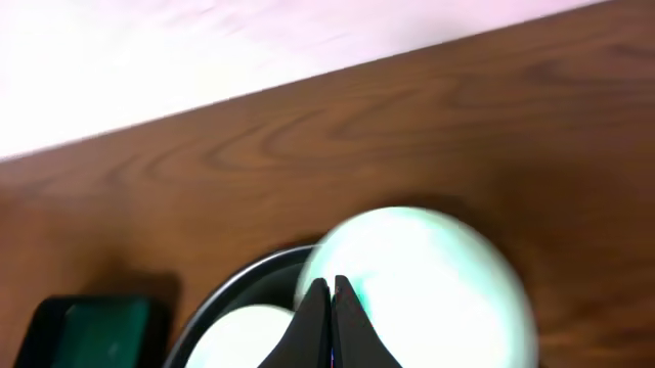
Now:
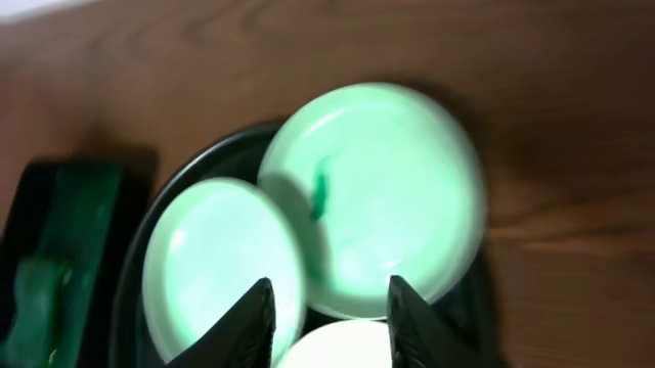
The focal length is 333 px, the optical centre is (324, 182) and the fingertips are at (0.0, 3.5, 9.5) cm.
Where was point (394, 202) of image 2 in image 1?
[440, 317]
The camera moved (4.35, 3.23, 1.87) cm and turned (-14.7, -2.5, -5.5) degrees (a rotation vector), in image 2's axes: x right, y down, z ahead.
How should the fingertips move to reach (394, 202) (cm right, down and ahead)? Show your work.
In image 1: (440, 317)
Lens distortion: small
Corrected for the turn = (440, 317) rotated by (14.7, 2.5, 5.5) degrees = (439, 237)
Shift in x = 439 − 394 = 45 px
Pixels from centre = 439 − 324 = 115 px
Depth = (focal length × move right − pixels from centre × move ahead) / shift = (333 × 4.35 − 115 × 1.87) / 45 = (1448.55 − 215.05) / 45 = 1233.5 / 45 = 27.4 cm
Right of the camera = (x − centre x) × depth / focal length = (394 − 324) × 27.4 / 333 = 5.8 cm
Down from the camera = (y − centre y) × depth / focal length = (202 − 182) × 27.4 / 333 = 1.6 cm
Offset = (right, down, depth) − fingertips = (5.8, 1.6, 27.4) − (0.0, 3.5, 9.5) = (5.8, -1.9, 17.9) cm
Between the fingers? no
